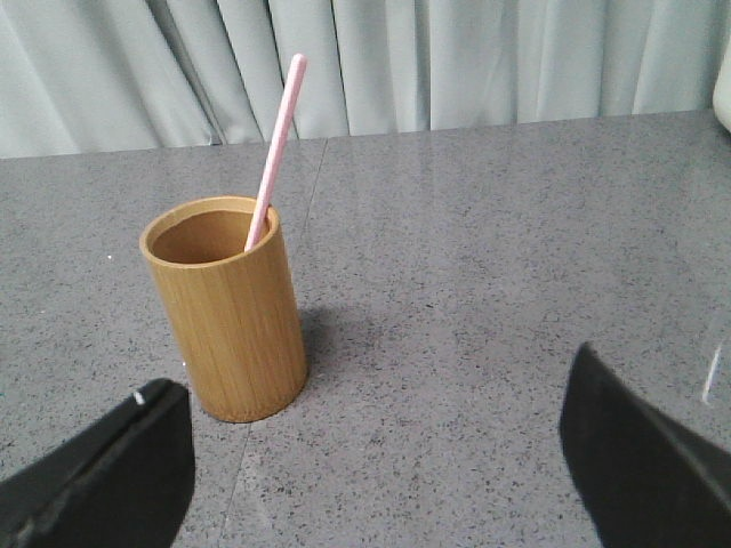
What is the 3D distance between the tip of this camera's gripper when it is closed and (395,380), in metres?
0.286

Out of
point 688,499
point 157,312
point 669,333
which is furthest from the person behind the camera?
point 157,312

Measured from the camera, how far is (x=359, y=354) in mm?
421

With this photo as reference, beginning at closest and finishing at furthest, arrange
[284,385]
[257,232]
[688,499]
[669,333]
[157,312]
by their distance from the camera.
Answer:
[688,499] < [257,232] < [284,385] < [669,333] < [157,312]

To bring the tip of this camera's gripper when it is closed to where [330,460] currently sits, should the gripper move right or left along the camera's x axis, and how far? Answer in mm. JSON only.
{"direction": "left", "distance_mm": 22}

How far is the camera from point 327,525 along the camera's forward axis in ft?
1.032

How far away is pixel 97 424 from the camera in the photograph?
9.3 centimetres

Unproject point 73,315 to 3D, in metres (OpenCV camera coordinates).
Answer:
(-0.251, 0.048, 0.495)

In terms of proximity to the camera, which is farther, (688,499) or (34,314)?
(34,314)

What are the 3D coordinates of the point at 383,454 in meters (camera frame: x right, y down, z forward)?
(0.013, 0.120, 0.348)

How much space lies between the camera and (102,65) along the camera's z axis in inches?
28.35

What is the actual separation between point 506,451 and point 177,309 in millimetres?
213

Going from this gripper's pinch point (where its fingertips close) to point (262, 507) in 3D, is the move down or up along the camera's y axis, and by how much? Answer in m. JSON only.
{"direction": "down", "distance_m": 0.111}

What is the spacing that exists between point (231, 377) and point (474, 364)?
0.169m

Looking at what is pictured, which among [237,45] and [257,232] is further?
[237,45]

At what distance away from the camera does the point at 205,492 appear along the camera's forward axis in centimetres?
33.9

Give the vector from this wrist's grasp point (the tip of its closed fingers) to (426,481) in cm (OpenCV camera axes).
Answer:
(3.5, 9.7, 21.4)

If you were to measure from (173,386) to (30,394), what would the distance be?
38.4 centimetres

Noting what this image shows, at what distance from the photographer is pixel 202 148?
2.524 ft

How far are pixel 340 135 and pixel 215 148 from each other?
0.171m

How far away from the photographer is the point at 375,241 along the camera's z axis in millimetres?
544

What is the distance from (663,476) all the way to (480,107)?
27.61 inches

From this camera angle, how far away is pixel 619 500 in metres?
0.093

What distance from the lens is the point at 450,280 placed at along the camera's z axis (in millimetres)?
484

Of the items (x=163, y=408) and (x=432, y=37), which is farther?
(x=432, y=37)

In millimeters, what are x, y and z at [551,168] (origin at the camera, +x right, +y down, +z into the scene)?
(211, -103, 629)

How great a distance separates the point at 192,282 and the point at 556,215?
0.376m
